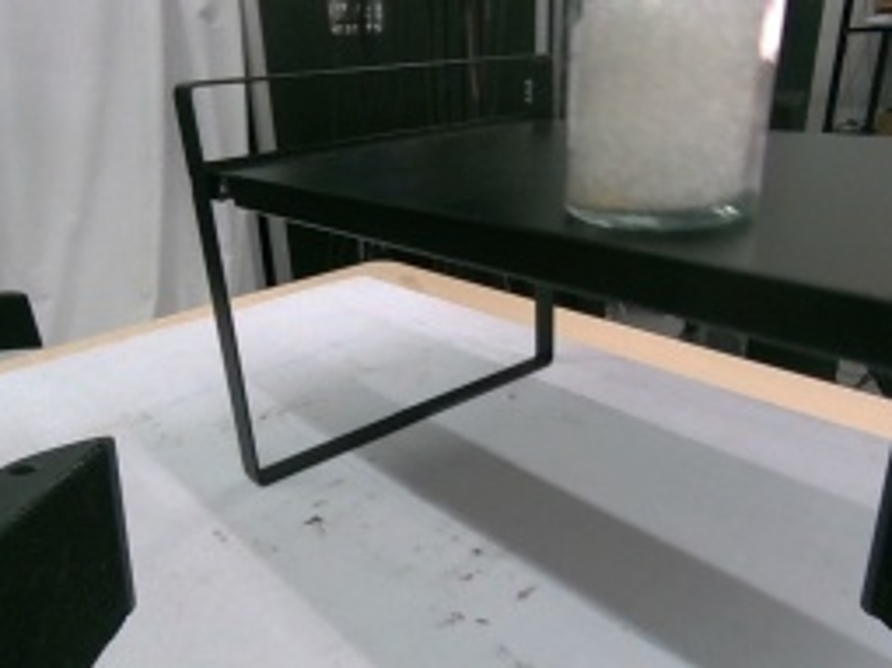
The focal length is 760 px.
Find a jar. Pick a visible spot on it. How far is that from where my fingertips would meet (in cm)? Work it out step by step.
Where the fingertips would meet: at (486, 462), depth ≈ 11.2 cm
Jar: at (669, 71), depth ≈ 16.3 cm
Forward = object depth - fingertip depth = 16.3 - 11.2 = 5.1 cm
Right of the fingertips ≈ 4.4 cm
Down from the fingertips ≈ -8.1 cm
Straight-line distance = sqrt(forward^2 + right^2 + down^2) = sqrt(5.1^2 + 4.4^2 + (-8.1)^2) = 10.5 cm
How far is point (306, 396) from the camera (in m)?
0.461
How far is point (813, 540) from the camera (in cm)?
31.0
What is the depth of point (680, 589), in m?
0.288
